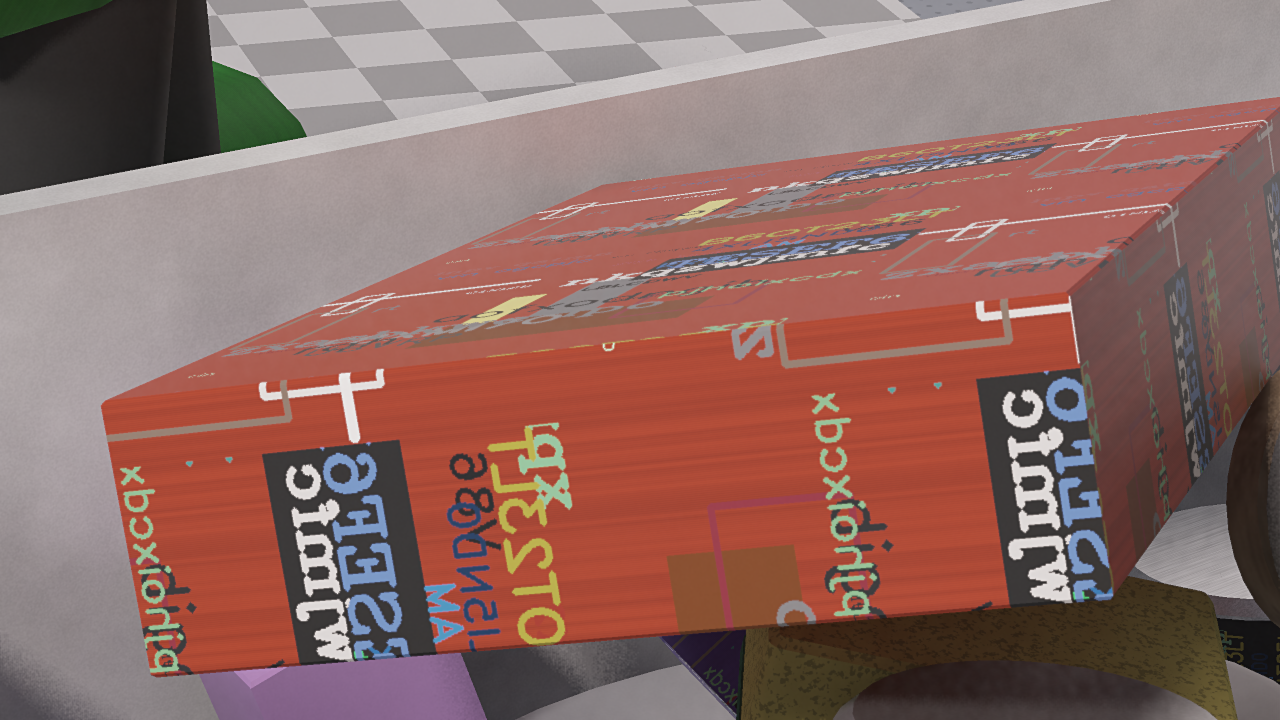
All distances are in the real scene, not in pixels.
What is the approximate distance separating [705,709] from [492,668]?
8.9cm

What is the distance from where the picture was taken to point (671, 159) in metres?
0.975

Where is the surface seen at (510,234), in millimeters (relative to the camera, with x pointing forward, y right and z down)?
(864, -33, -32)

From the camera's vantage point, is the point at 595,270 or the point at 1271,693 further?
the point at 1271,693

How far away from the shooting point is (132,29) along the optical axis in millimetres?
929

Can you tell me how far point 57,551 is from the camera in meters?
0.910

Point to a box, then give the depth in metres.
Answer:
(725, 404), 0.632 metres

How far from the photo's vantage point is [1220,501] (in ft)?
3.798

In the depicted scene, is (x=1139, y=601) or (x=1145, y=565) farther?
(x=1145, y=565)

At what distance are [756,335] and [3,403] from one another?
0.318 m

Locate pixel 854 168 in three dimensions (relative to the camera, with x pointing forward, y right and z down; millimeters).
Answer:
(889, 56, -50)

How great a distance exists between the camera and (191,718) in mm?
954

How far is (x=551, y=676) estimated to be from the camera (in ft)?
3.351

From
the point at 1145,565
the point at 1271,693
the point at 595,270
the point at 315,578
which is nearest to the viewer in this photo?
the point at 315,578

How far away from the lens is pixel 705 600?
0.641 meters

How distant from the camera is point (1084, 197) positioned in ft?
2.443

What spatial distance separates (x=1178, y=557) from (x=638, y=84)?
21.5 centimetres

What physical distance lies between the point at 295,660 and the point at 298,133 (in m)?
0.460
